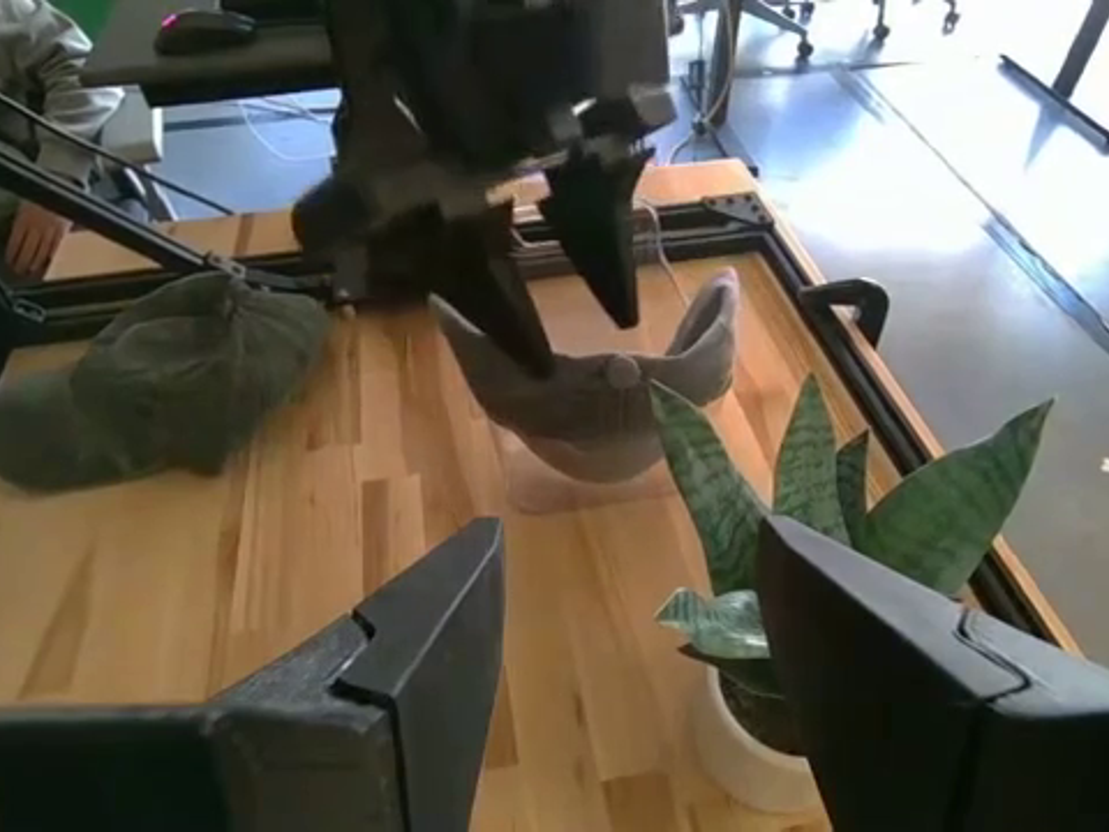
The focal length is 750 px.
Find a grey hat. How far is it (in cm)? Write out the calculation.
Position in the image: (202, 357)
Edge pixels: (14, 485), (314, 302)
Apparent size = √((314 - 14)² + (485 - 302)²) = 351 px
True size ≈ 26.9 cm
Depth = focal length · true size / apparent size = 750 · 26.9 / 351 = 57.5 cm
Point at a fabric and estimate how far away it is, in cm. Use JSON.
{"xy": [12, 42], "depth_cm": 134.0}
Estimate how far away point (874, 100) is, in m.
3.006
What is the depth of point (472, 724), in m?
0.084
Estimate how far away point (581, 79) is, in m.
0.256
